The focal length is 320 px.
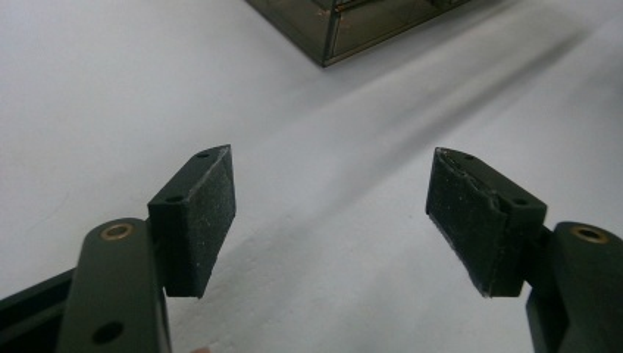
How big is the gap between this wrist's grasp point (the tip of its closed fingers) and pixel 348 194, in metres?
0.047

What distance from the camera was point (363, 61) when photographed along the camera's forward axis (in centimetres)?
20.5

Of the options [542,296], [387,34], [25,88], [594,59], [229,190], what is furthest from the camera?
[594,59]

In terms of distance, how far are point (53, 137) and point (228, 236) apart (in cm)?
9.7

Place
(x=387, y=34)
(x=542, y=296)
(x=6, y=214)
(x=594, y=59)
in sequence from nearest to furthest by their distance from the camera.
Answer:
(x=542, y=296)
(x=6, y=214)
(x=387, y=34)
(x=594, y=59)

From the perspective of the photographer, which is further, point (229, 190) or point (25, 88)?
point (25, 88)

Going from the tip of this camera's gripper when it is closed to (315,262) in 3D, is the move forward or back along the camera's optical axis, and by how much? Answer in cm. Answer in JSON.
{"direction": "forward", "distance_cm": 2.4}

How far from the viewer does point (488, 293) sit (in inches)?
3.14

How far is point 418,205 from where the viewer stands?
153 millimetres

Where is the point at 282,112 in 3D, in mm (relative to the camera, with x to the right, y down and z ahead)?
(-16, -35, 173)

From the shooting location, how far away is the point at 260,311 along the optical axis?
119mm

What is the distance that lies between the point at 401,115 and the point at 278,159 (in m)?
0.078

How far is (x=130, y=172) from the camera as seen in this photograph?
14.3cm

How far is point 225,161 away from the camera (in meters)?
0.098

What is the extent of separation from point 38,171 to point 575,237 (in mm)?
189

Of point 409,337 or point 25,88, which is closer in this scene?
point 409,337

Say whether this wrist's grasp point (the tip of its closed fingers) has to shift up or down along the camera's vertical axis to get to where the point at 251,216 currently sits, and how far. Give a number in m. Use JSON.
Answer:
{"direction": "down", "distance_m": 0.022}

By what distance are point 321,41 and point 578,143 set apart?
166 millimetres

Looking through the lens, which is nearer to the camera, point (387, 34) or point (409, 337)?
point (409, 337)

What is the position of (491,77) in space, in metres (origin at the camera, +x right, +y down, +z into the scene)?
(0.121, -0.067, 0.214)

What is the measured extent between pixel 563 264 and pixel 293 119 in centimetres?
13.3

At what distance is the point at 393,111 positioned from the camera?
0.185 meters

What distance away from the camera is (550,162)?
7.07 inches

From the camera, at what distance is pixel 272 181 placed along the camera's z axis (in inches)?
5.89

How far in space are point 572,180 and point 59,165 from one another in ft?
0.848

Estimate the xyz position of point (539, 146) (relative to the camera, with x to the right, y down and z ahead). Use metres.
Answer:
(0.134, -0.018, 0.185)

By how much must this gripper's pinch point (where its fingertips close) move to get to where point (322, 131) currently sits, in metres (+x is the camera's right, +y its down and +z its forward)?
(0.001, -0.019, 0.062)
